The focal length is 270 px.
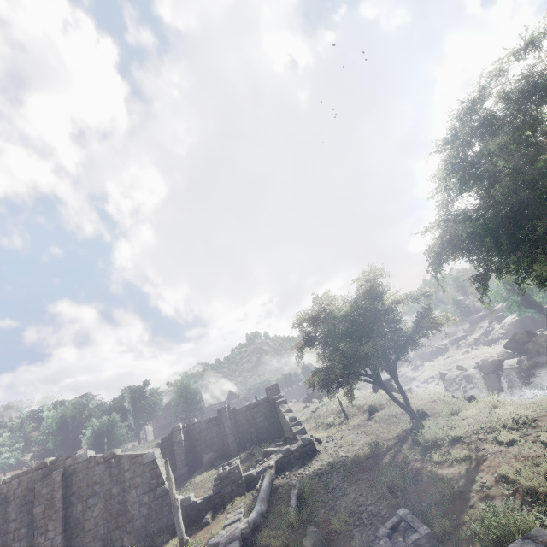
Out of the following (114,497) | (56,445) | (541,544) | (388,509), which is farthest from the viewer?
(56,445)

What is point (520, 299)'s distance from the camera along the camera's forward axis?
46.9 meters

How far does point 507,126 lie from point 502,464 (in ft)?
36.1

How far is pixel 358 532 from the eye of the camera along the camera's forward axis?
9094 millimetres

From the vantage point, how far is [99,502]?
49.5 ft

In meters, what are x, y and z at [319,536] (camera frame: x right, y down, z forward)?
(1.45, 8.34, 8.68)

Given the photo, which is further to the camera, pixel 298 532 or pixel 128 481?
pixel 128 481

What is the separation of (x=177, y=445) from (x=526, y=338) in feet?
167

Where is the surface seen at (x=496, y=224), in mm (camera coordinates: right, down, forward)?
(7180, -1585, 8820)

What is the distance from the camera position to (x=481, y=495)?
8.19 m

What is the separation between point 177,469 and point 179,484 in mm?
1052

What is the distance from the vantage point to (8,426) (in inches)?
2958

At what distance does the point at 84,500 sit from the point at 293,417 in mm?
13006

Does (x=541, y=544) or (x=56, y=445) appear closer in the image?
(x=541, y=544)

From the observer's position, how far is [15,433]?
6806cm

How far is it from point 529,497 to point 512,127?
11.0 meters

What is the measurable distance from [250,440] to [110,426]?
93.4 feet

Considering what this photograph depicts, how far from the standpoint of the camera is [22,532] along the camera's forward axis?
1428 centimetres

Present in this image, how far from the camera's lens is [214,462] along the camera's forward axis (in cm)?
2322

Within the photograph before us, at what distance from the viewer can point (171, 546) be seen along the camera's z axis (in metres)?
13.2

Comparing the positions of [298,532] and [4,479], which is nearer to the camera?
[298,532]

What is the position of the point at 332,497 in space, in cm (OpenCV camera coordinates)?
(251, 962, 1173)

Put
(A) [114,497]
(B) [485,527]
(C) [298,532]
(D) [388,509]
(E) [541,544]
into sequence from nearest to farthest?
(E) [541,544] → (B) [485,527] → (D) [388,509] → (C) [298,532] → (A) [114,497]
